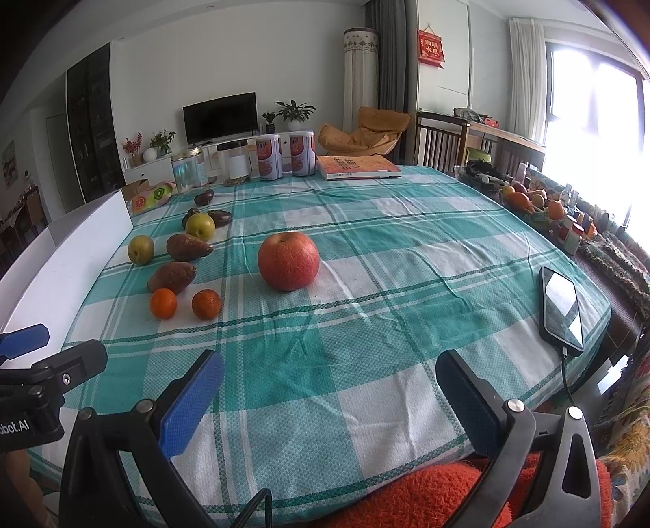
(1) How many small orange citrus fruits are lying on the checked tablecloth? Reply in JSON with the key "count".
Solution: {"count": 2}
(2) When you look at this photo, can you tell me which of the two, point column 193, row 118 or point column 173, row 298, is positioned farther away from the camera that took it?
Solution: point column 193, row 118
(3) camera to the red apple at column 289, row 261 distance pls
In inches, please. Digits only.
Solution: 9.8
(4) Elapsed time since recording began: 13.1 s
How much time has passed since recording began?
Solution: 13.1 s have passed since recording began.
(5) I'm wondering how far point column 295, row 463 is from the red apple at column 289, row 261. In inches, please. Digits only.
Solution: 7.2
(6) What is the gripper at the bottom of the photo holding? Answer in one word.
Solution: Nothing
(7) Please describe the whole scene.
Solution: A table with a green and white checked cloth stands in a bright living room, with fruit, vegetables, jars and a phone laid out on it. Behind it are a television, potted plants and a tan armchair, with a large bright window on the right. Dark gripper jaws with blue pads reach in from the bottom of the view.
